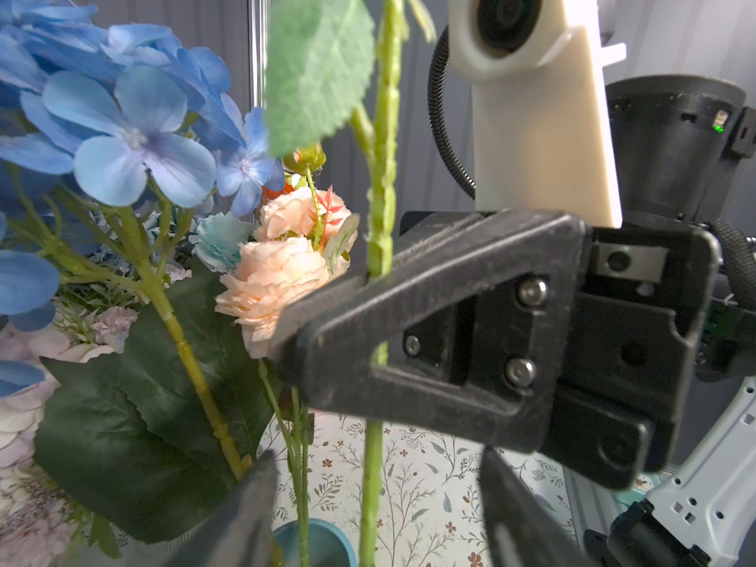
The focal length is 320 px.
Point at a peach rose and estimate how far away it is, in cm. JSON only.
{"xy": [279, 270], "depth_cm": 17.7}
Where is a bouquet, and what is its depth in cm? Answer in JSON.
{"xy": [106, 292], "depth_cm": 24.6}
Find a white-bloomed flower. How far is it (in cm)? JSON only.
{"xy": [112, 323], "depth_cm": 23.8}
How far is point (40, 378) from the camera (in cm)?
12.9
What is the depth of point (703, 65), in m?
0.45
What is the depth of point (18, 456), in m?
0.18
